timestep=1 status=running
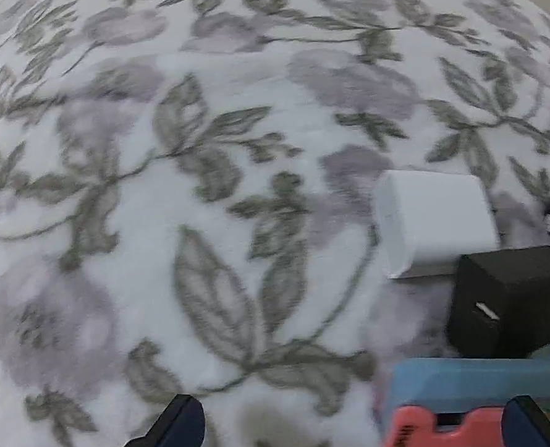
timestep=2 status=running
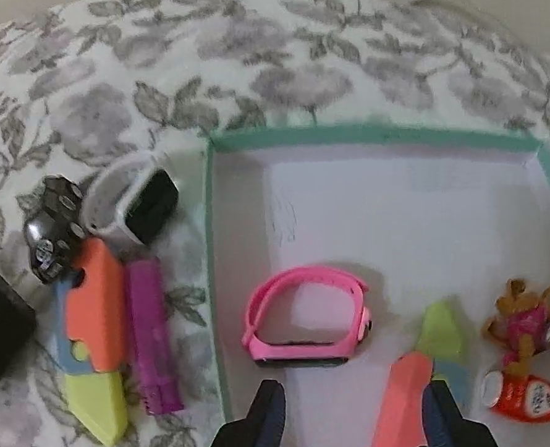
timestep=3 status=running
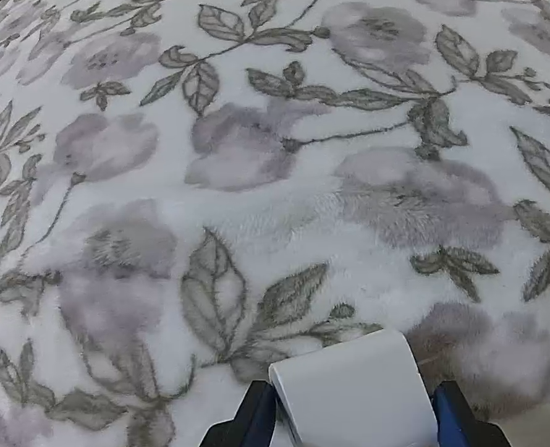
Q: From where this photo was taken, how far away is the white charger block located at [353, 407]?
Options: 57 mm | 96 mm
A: 96 mm
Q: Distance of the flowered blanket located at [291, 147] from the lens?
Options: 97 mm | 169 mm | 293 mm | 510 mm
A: 169 mm
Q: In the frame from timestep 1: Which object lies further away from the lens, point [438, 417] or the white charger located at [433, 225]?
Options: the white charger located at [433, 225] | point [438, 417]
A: the white charger located at [433, 225]
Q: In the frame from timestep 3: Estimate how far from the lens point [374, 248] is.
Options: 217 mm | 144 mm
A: 144 mm
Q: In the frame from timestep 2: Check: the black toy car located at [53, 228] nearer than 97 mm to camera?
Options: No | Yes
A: No
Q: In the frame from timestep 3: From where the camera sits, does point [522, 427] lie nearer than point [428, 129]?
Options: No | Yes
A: Yes
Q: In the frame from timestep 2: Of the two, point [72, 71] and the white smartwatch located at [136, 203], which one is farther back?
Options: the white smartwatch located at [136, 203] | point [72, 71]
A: point [72, 71]
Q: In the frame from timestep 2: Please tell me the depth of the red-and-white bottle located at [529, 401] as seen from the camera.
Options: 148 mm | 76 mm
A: 148 mm
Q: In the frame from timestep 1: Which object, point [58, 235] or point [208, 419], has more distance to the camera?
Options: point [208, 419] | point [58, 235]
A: point [58, 235]
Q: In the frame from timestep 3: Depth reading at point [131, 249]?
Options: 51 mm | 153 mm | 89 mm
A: 153 mm
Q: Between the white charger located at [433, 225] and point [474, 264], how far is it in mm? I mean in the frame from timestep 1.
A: 22 mm
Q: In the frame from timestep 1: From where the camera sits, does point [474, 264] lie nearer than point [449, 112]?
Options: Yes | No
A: Yes
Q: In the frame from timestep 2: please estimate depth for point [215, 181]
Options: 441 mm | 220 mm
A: 220 mm
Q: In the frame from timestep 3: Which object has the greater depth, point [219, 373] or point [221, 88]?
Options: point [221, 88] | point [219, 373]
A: point [221, 88]
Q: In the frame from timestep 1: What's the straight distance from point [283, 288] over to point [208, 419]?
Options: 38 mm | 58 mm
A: 58 mm
